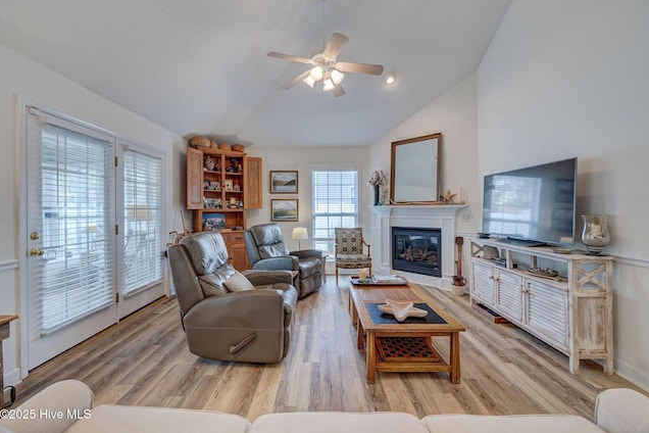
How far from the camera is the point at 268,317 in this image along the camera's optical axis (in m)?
2.13

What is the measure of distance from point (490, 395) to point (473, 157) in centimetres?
330

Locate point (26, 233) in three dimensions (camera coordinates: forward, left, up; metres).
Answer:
(2.10, 2.33, -0.13)

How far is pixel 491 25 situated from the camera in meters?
3.52

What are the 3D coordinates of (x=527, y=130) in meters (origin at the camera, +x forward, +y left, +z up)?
(3.07, -2.31, 0.98)

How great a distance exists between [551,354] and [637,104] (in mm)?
2102

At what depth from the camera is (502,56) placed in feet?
11.4

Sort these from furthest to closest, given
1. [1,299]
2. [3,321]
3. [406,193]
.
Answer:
1. [406,193]
2. [1,299]
3. [3,321]

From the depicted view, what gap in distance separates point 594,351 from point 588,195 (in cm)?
129

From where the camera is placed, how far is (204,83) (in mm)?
3477

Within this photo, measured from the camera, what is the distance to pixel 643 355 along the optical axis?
6.33 ft

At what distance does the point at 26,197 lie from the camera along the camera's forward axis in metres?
2.10

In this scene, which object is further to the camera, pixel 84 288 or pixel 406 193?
pixel 406 193

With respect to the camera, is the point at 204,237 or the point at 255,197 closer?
the point at 204,237

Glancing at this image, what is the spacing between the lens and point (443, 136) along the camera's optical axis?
14.5 ft

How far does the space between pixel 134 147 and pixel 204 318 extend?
8.06 ft

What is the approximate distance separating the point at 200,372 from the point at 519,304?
2.97m

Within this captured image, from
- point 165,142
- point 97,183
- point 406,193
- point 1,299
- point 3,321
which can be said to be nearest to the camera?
point 3,321

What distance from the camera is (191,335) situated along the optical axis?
7.23 ft

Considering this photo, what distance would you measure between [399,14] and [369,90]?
1.11m

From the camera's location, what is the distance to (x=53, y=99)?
233cm

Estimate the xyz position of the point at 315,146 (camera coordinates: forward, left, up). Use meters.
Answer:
(5.52, 0.18, 1.43)

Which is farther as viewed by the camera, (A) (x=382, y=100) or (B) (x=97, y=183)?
(A) (x=382, y=100)
